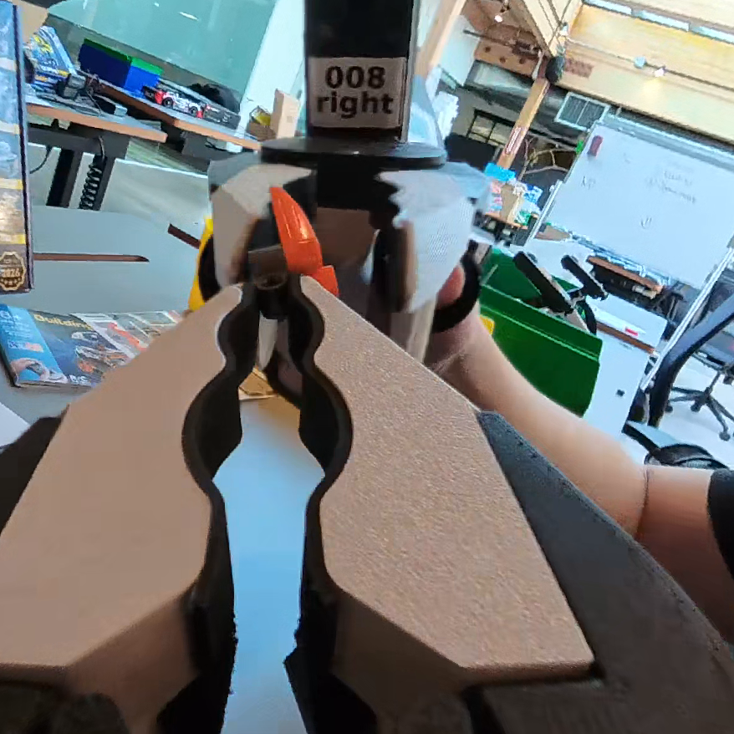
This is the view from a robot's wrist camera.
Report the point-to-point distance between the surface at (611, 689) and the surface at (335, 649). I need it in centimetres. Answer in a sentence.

The surface at (611, 689) and the surface at (335, 649) are 2.7 cm apart.

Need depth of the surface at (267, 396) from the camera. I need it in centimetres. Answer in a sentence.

The distance from the camera to the surface at (267, 396) is 58.9 cm.

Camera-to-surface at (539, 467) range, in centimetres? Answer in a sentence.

The range from the camera to the surface at (539, 467) is 9.1 cm.

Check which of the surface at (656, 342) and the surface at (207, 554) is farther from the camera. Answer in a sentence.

Measured from the camera, the farther of the surface at (656, 342) and the surface at (207, 554) is the surface at (656, 342).

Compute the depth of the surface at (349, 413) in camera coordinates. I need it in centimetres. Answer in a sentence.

Seen from the camera, the surface at (349, 413) lies at a depth of 9.7 cm.

